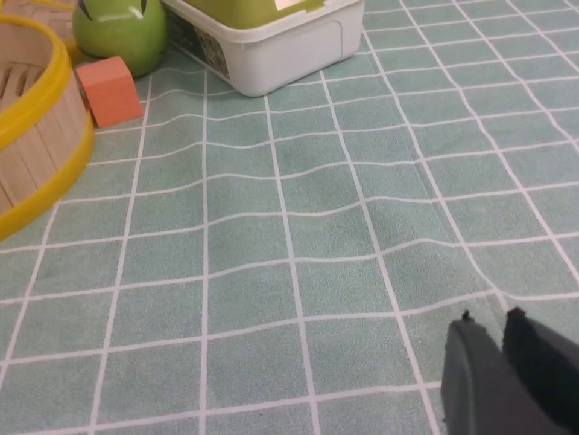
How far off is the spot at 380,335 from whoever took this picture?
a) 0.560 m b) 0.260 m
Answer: b
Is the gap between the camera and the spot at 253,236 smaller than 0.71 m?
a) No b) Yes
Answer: b
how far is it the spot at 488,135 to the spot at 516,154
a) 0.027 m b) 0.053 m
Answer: a
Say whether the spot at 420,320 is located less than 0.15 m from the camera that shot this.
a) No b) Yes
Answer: a
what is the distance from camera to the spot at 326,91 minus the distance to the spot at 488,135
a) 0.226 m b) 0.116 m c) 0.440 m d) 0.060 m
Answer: d
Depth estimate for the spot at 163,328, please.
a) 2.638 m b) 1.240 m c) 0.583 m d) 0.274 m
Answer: d
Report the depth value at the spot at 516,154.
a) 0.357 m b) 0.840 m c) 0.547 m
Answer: a
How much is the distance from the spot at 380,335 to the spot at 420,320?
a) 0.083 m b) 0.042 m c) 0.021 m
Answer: c
